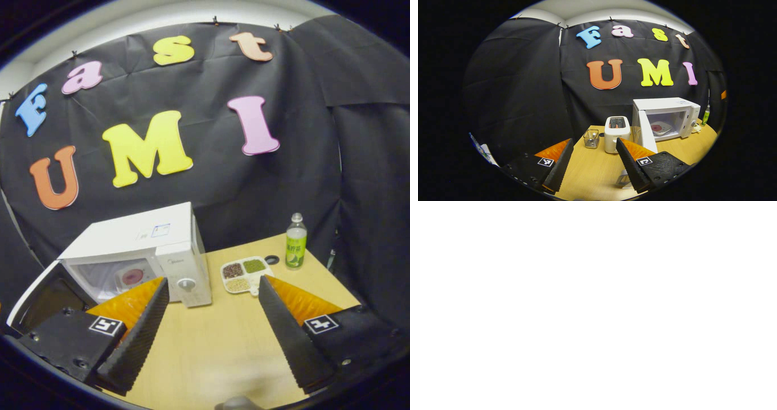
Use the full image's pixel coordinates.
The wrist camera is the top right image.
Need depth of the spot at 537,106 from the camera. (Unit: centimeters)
55.8cm.
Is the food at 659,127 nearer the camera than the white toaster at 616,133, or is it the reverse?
The white toaster.
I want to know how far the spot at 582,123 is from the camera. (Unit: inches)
32.6in.
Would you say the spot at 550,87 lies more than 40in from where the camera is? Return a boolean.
False
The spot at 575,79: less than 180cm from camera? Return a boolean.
True
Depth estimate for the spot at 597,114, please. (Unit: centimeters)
76.6cm.
